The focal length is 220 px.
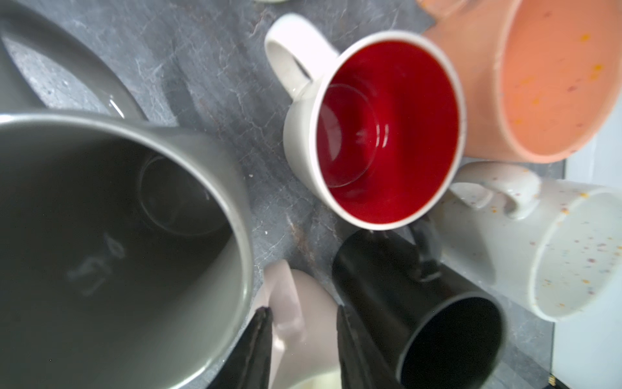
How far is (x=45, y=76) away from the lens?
127 millimetres

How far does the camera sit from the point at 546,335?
0.331 m

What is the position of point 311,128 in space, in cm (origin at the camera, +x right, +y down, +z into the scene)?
(0.3, -2.6, 9.2)

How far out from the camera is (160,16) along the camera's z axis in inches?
5.30

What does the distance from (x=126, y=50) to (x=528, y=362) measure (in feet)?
1.948

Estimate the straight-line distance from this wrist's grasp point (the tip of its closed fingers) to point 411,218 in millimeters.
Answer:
72

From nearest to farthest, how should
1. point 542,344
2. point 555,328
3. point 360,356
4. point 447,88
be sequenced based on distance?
point 360,356
point 447,88
point 542,344
point 555,328

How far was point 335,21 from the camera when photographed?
160 millimetres

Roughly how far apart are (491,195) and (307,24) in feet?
0.537

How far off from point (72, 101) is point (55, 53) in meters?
0.024

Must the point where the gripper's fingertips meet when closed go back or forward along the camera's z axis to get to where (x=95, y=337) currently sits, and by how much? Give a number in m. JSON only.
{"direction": "back", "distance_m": 0.017}

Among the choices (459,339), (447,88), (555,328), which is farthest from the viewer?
(555,328)

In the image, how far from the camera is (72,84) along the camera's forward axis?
0.431 ft

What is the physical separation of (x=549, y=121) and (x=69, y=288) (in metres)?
0.253

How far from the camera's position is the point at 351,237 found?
20.1 cm

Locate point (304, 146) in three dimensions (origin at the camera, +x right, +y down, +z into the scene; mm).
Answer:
(0, -21, 103)

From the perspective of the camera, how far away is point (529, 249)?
0.134 m

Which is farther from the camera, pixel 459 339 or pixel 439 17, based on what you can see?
pixel 459 339

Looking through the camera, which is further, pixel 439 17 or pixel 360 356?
pixel 439 17

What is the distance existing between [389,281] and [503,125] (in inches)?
3.94

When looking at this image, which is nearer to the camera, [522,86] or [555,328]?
[522,86]

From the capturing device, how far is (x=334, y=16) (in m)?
0.159

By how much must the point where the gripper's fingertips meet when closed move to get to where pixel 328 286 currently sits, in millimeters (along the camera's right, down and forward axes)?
(25, 34, 116)

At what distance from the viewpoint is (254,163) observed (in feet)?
0.550

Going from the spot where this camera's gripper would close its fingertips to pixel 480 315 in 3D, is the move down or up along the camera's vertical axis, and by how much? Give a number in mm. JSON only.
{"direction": "down", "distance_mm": 23}

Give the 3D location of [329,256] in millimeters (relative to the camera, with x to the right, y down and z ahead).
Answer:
(24, 55, 203)

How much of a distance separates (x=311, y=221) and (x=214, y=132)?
0.102 meters
